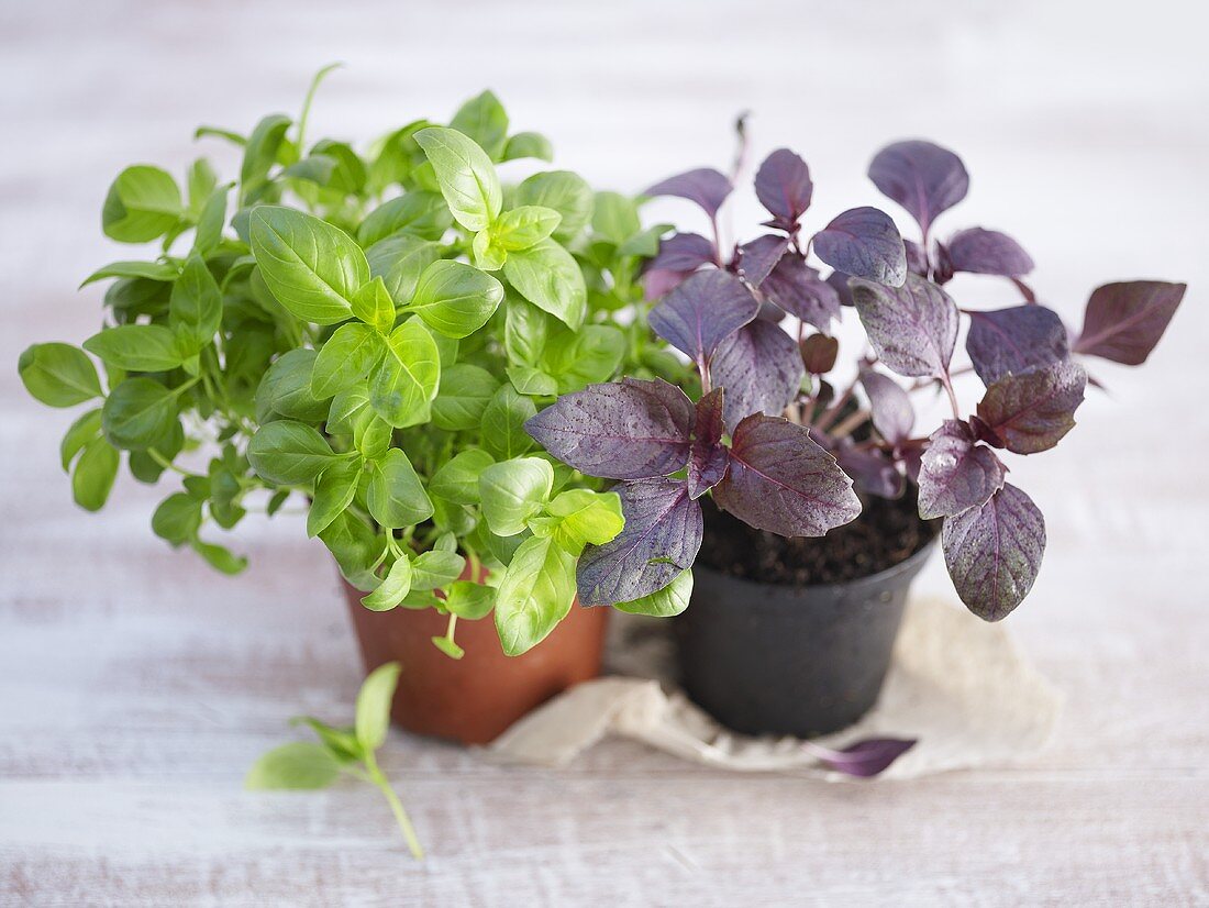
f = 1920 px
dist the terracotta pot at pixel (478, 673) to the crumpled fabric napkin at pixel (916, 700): 0.205 metres
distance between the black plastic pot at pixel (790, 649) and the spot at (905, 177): 0.205 metres
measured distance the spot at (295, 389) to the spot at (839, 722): 0.312 metres
